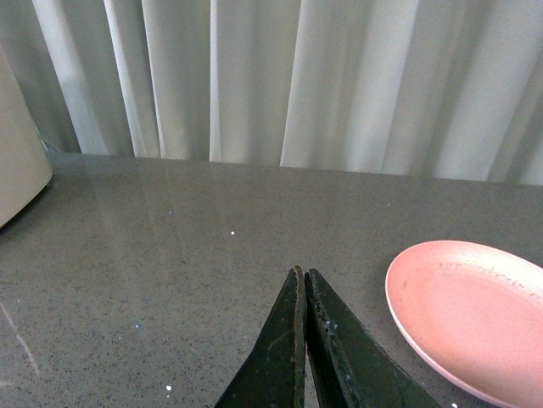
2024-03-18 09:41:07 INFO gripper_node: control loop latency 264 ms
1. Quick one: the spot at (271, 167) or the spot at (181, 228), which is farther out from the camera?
spot at (271, 167)
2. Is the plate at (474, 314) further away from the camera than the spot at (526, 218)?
No
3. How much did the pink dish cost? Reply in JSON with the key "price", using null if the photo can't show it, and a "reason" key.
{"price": null, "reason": "The photo can't show what the dish cost."}
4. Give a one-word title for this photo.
Tabletop
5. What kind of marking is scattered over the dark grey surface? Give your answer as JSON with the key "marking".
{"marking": "small pale specks"}
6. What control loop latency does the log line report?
The log line reports a control loop latency of 264 ms.
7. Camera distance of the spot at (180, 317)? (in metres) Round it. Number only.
0.39
